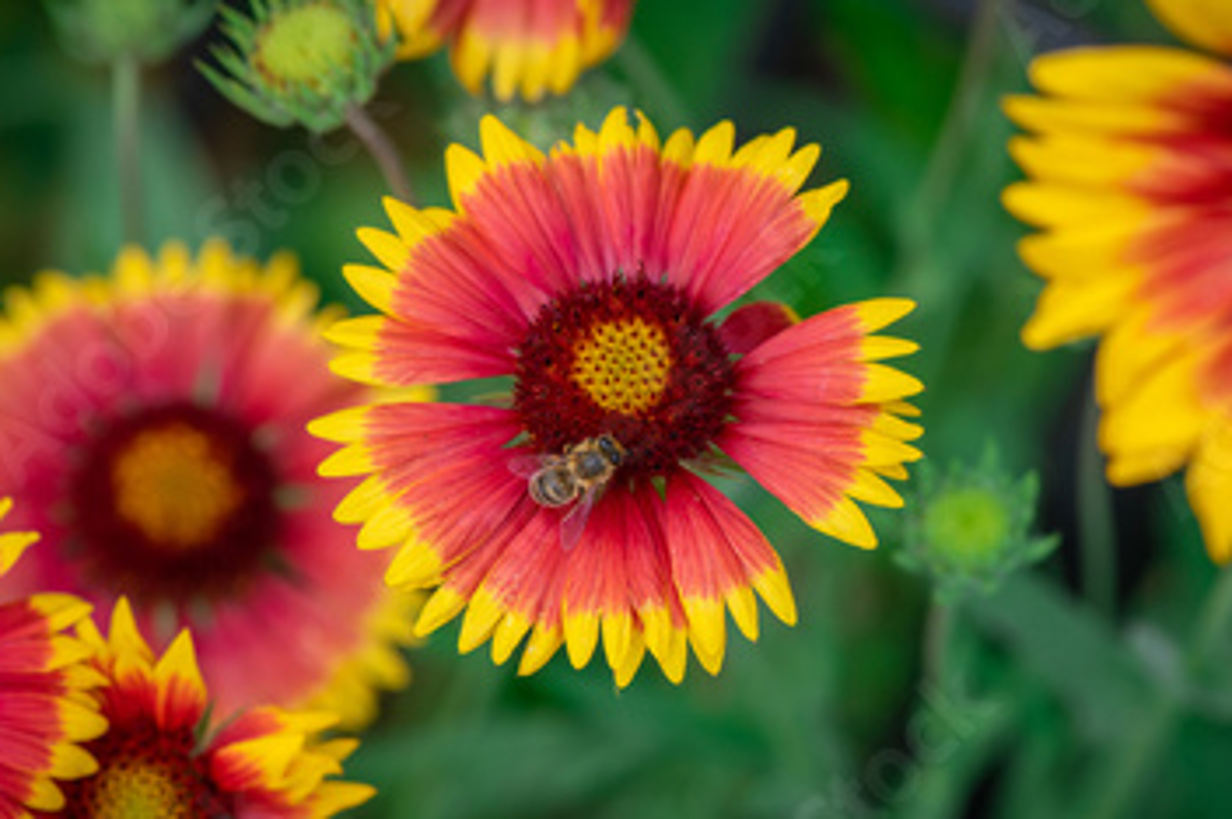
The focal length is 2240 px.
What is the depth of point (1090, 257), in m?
0.23
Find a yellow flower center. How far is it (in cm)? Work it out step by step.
Pixel: (176, 484)
Opposite edges: (124, 446), (222, 526)
Apparent size = √((222 - 124)² + (526 - 446)²) = 127 px
True size ≈ 1.7 cm
Depth = focal length × true size / apparent size = 2240 × 1.7 / 127 = 30.0 cm
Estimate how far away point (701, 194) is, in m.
0.23
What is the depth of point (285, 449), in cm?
30.6
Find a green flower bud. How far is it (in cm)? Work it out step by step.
Pixel: (302, 50)
Opposite edges: (197, 64), (393, 40)
Apparent size = √((393 - 197)² + (64 - 40)²) = 197 px
True size ≈ 2.1 cm
Depth = focal length × true size / apparent size = 2240 × 2.1 / 197 = 23.9 cm
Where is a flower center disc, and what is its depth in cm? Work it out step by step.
Pixel: (624, 376)
Opposite edges: (519, 355), (729, 397)
Apparent size = √((729 - 519)² + (397 - 355)²) = 214 px
True size ≈ 2.2 cm
Depth = focal length × true size / apparent size = 2240 × 2.2 / 214 = 23.0 cm
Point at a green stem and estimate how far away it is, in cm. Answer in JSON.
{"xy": [1107, 792], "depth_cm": 29.1}
